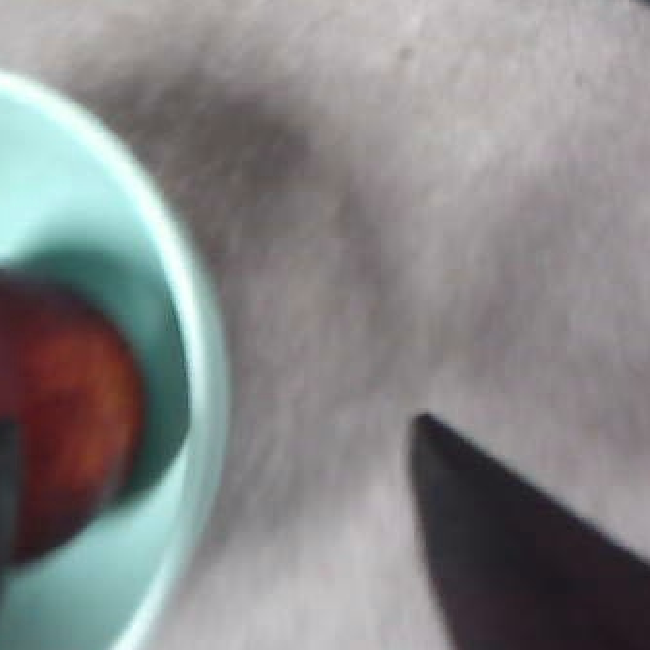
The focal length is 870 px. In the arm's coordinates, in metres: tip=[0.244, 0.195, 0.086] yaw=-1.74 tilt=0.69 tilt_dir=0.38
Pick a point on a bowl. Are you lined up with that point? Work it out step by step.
Bowl: pixel (200, 335)
Spot straight below the gripper: (333, 436)
Error right in the picture ≈ -0.008 m
Error up in the picture ≈ 0.017 m
Picture right, in the arm's axes = (cos(yaw), sin(yaw)) = (cos(-1.74), sin(-1.74)) = (-0.168, -0.986)
Picture up, in the arm's axes = (-sin(yaw), cos(yaw)) = (0.986, -0.168)
Move = error right × picture right + error up × picture up = -0.008 × (-0.168, -0.986) + 0.017 × (0.986, -0.168) = (0.018, 0.005) m
Goal = tip + move = (0.244, 0.195) + (0.018, 0.005) = (0.262, 0.200) m
Distance to move = √(0.018² + 0.005²) = 0.019 m
Lined up (within 0.02 m)? 0.019 < 0.02, so yes
